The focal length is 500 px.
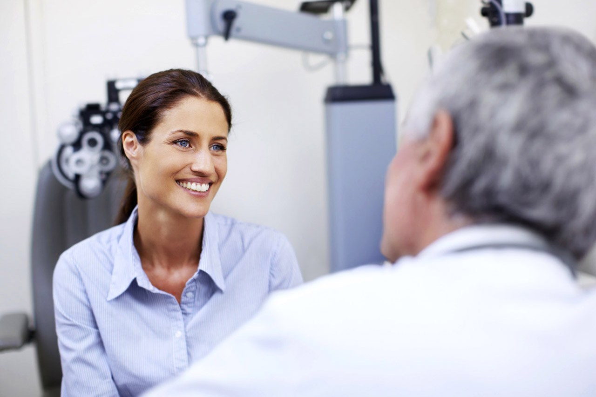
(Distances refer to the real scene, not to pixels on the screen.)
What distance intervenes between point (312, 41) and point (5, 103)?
1155mm

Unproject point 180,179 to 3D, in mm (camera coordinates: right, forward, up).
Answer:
(-276, 1179, 45)

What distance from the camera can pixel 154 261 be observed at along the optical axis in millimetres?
1243

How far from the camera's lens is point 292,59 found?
2035 millimetres

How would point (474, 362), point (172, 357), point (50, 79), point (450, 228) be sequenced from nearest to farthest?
point (474, 362), point (450, 228), point (172, 357), point (50, 79)

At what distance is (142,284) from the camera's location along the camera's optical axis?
110 cm

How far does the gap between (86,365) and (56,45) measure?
1248 mm

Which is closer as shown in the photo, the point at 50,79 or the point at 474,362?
the point at 474,362

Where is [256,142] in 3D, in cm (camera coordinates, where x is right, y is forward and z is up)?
(-17, 203, 23)

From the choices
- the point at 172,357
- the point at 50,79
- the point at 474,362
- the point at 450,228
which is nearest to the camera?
the point at 474,362

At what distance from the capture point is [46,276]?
1.41 metres

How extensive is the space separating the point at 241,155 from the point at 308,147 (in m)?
0.29

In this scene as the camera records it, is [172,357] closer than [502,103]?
No

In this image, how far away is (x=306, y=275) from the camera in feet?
7.07

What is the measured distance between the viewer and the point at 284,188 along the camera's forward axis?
6.84 feet

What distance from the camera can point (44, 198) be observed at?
4.67ft

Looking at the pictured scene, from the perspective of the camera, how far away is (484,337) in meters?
0.42

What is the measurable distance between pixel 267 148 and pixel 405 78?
66cm

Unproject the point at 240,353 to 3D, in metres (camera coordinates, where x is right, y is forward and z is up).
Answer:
(-0.05, 0.48, -0.15)

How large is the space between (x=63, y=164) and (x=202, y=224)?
1.70ft

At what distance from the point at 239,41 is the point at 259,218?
71cm

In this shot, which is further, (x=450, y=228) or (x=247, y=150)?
(x=247, y=150)

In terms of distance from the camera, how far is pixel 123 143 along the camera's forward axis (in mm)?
1225
